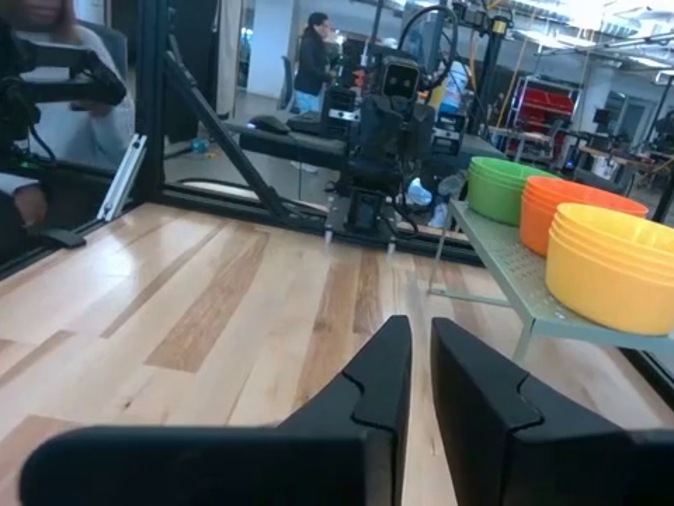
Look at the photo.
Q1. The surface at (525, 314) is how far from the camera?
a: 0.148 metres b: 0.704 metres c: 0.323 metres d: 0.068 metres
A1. c: 0.323 metres

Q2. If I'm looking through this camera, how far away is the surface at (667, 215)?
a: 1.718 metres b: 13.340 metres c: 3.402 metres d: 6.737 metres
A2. c: 3.402 metres

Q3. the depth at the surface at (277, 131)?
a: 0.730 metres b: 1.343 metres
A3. b: 1.343 metres

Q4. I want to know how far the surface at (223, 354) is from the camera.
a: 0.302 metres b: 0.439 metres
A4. b: 0.439 metres

